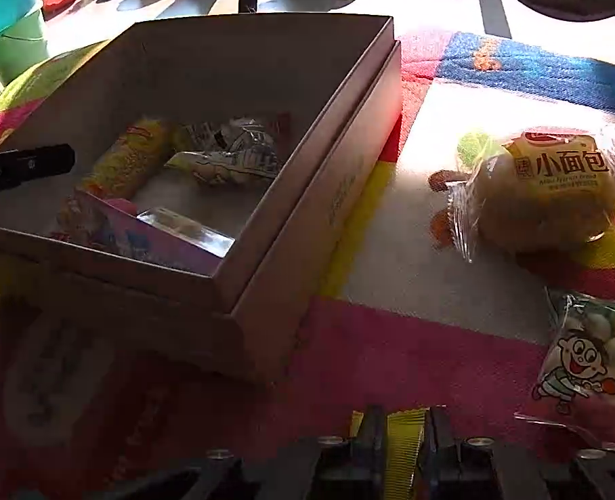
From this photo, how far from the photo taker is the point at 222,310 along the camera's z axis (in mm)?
164

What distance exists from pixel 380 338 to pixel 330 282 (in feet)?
0.13

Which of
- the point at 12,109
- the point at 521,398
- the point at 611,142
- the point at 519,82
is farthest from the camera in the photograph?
the point at 12,109

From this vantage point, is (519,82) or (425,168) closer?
(425,168)

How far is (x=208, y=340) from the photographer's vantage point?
184 millimetres

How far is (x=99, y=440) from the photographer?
0.654 ft

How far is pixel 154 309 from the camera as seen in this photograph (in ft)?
0.59

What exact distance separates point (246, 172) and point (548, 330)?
17.3 cm

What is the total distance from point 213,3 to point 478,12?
111.7 cm

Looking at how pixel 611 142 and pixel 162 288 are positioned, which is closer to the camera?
pixel 162 288

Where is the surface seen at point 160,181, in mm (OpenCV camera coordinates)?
(-91, -42, 301)

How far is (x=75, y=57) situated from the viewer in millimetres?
542

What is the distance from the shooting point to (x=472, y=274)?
0.22m

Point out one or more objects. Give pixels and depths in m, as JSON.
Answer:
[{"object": "brown cardboard box", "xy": [288, 274], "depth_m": 0.196}]

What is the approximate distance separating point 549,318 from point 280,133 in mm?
186

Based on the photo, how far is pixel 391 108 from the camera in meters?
0.28

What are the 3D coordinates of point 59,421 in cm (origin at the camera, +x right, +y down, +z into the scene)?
(-12.0, 7.6, 20.9)

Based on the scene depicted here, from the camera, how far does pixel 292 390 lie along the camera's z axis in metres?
0.20
